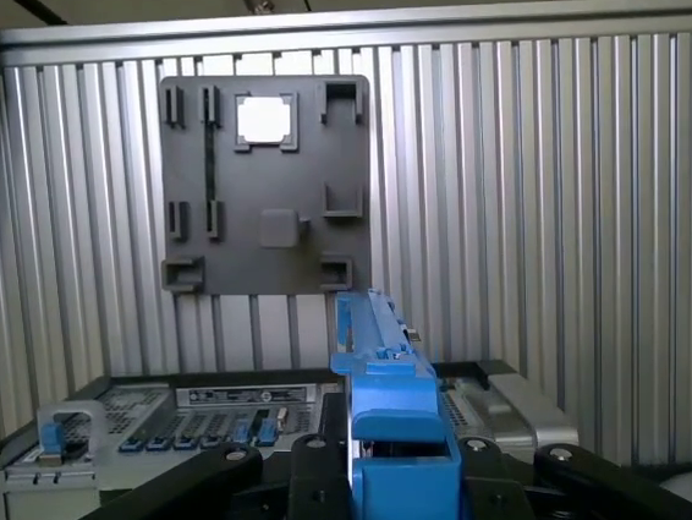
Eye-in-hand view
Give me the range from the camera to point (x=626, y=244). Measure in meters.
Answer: approx. 0.500 meters
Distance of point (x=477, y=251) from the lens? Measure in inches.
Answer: approx. 19.5 inches
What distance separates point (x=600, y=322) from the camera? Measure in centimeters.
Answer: approx. 50.4 centimeters
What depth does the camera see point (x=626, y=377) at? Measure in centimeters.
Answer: approx. 51.0 centimeters
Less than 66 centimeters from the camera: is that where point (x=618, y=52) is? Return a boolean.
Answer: true
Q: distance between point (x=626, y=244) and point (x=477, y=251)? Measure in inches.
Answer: approx. 6.1 inches
